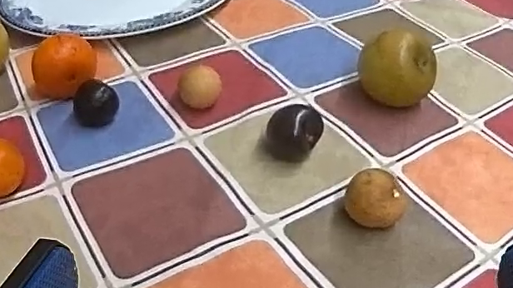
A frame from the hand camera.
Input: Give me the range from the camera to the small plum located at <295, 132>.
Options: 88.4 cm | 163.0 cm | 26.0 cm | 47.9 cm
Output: 26.0 cm
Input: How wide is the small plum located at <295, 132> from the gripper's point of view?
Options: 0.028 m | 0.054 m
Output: 0.028 m
